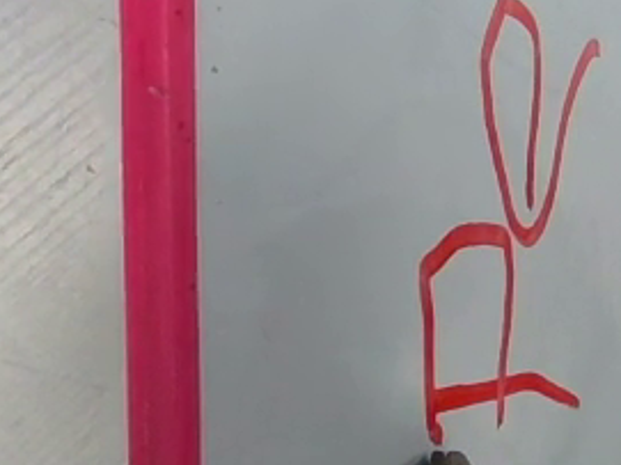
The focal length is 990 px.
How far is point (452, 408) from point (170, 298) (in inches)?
2.55

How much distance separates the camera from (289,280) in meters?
0.115

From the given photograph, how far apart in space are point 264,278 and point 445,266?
0.145ft

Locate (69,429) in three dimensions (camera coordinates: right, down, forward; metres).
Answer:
(-0.073, 0.060, 0.296)

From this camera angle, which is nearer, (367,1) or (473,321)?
(367,1)

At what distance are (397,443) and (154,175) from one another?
0.056m

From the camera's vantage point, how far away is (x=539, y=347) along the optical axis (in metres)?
0.178

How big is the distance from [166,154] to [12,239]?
0.206 metres

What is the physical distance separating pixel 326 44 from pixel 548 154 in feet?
0.233

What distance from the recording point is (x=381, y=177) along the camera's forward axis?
0.434 ft

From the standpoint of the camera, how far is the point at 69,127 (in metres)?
0.295

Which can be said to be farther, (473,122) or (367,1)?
(473,122)

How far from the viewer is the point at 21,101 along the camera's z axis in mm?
292

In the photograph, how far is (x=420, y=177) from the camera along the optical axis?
5.56 inches

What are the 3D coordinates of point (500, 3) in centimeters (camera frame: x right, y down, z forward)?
(3.0, -3.6, 16.3)

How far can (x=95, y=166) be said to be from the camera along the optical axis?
0.297 metres

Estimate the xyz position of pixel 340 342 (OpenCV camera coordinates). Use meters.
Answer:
(0.004, 0.014, 0.123)

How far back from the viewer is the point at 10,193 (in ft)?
0.957

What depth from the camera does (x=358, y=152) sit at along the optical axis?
0.418ft
